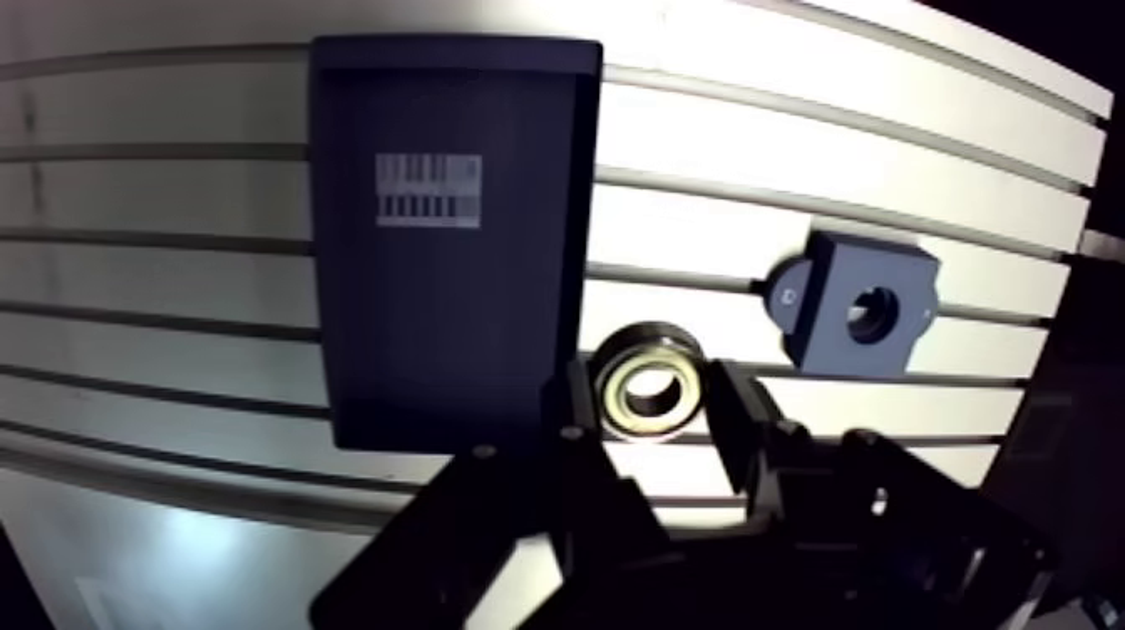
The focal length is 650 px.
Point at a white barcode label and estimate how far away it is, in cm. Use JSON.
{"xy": [429, 190], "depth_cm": 29.8}
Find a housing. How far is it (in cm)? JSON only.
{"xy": [859, 310], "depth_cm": 34.3}
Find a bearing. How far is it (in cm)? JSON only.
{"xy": [653, 384], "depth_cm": 17.8}
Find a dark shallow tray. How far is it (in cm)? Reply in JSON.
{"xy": [454, 235], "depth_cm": 30.9}
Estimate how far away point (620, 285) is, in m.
0.330
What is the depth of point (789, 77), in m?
0.286
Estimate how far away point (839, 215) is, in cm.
32.5
